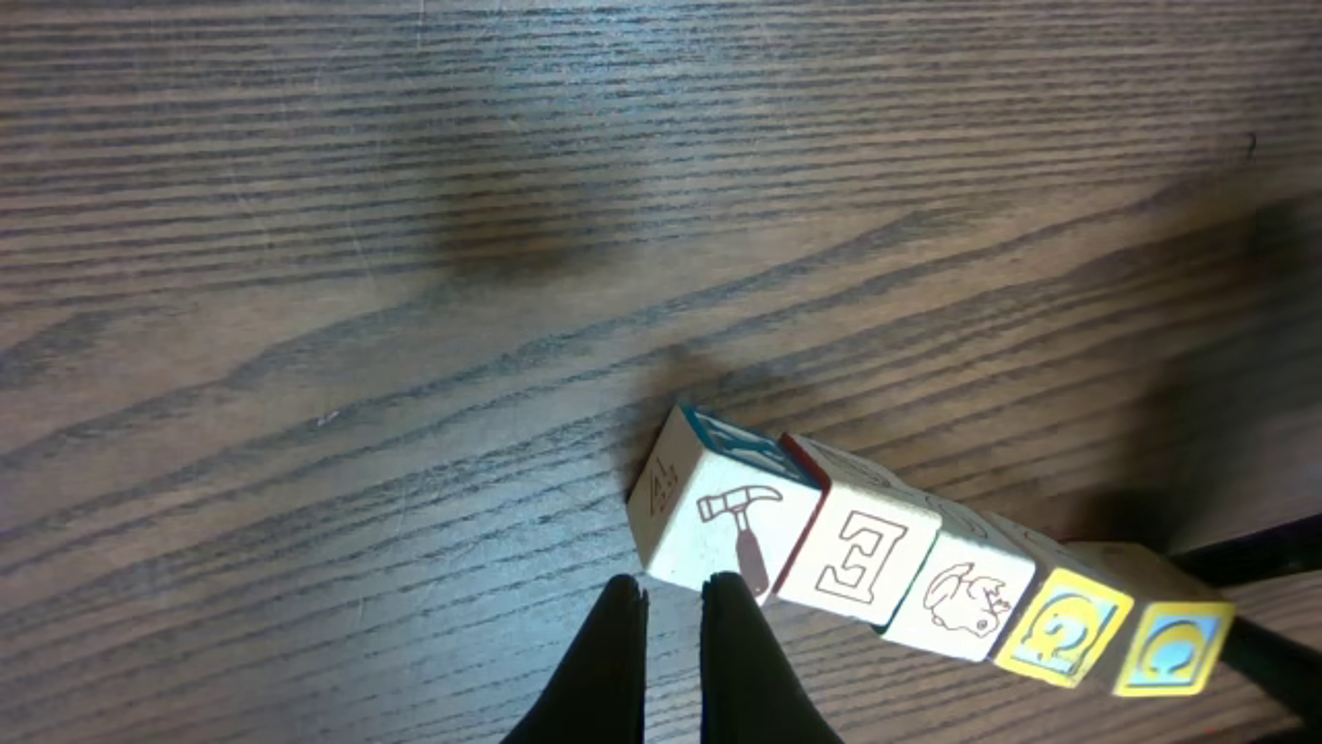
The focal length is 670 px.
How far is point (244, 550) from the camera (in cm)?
15.2
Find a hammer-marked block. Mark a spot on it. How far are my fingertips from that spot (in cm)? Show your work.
Where the fingertips would meet: pixel (655, 611), depth ≈ 9.5 cm
Hammer-marked block: pixel (724, 499), depth ≈ 13.6 cm
Ahead = object depth − fingertip depth = 13.6 − 9.5 = 4.1 cm
Right of the fingertips ≈ 1.3 cm
Down from the fingertips ≈ -0.8 cm
Straight-line distance = √(ahead² + right² + down²) = √(4.1² + 1.3² + (-0.8)²) = 4.4 cm
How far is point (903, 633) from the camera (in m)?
0.155
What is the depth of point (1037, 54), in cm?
15.2
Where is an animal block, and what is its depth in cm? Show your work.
Pixel: (1159, 660)
Edges: (1151, 552), (1151, 695)
Apparent size = 695 − 552 = 143 px
Actual size ≈ 3.9 cm
Distance from the camera = focal length × actual size / apparent size = 670 × 3.9 / 143 = 18.3 cm
